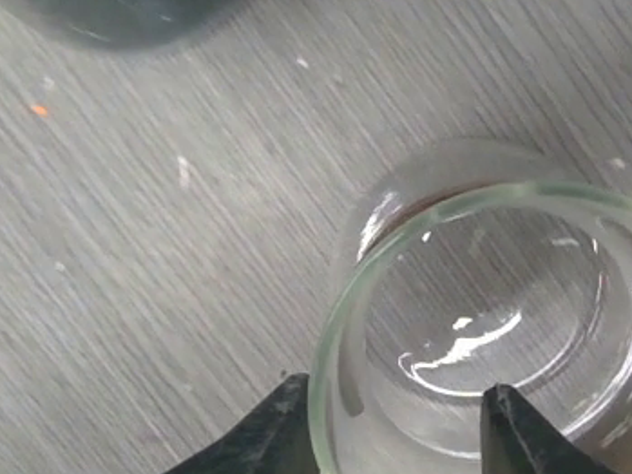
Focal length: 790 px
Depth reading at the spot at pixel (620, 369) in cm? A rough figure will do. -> 24cm
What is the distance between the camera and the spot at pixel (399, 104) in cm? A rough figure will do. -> 25cm
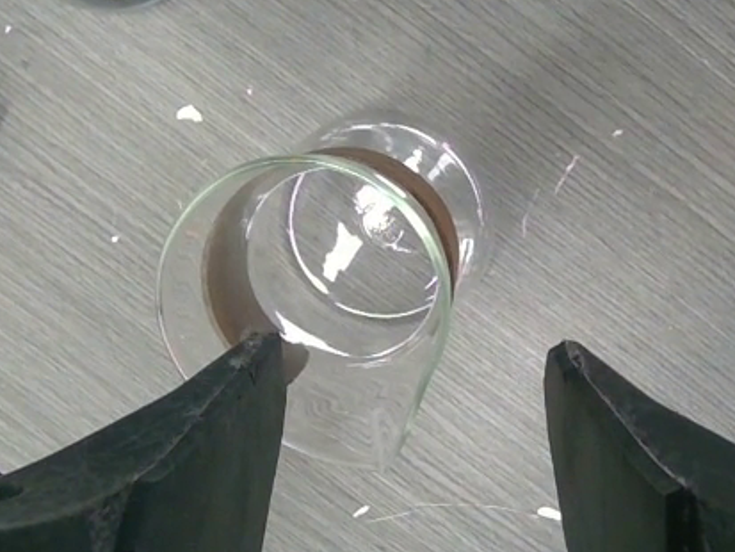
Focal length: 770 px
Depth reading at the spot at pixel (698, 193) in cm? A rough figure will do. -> 29cm
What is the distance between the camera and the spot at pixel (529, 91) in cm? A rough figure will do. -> 29cm
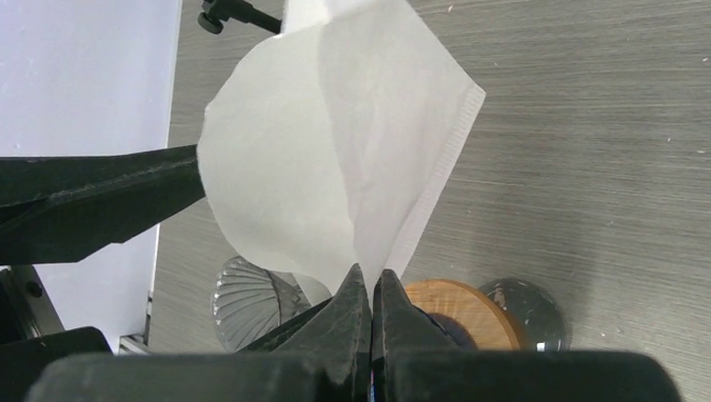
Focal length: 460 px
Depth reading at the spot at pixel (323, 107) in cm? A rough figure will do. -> 12cm
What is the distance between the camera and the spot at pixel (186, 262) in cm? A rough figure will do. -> 69cm
